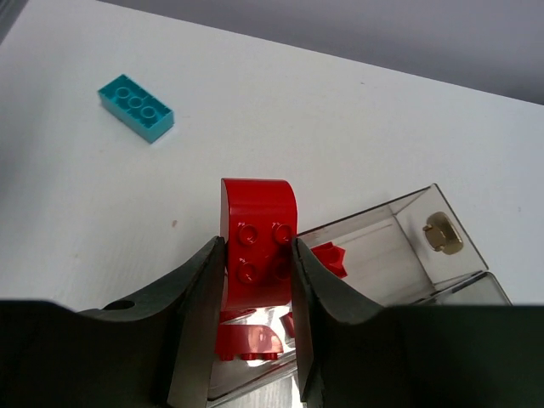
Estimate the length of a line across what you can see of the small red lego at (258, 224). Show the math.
Actual span ~ 5.8 cm
Edge pixels: (258, 179), (258, 306)
Span in the image = 306 - 179 = 127 px
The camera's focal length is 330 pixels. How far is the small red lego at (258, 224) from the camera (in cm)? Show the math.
Depth = focal length * actual span / span in the image = 330 * 5.8 / 127 = 15.1 cm
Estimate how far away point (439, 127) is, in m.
0.398
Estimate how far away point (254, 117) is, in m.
0.352
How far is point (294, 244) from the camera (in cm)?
13.7
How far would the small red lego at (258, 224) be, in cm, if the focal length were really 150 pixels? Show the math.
Depth = focal length * actual span / span in the image = 150 * 5.8 / 127 = 6.9 cm
